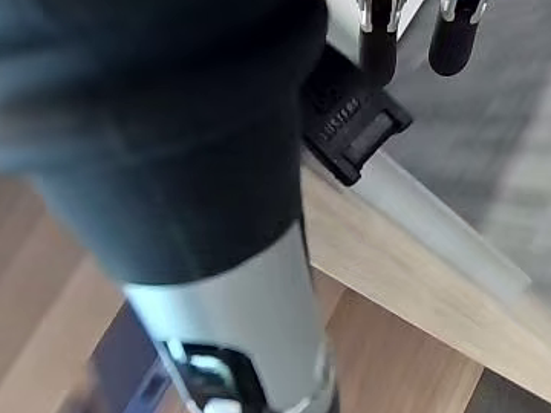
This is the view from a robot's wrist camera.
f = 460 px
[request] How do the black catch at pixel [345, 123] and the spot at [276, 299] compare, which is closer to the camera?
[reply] The spot at [276, 299].
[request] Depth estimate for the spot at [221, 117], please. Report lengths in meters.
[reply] 0.050 m.
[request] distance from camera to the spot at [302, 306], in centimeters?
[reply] 7.0 cm.
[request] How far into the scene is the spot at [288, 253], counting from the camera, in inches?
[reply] 2.5 in.
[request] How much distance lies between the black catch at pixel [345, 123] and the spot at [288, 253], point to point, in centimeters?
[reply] 6.1 cm.
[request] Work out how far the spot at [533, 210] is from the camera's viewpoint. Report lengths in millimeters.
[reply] 878 mm.
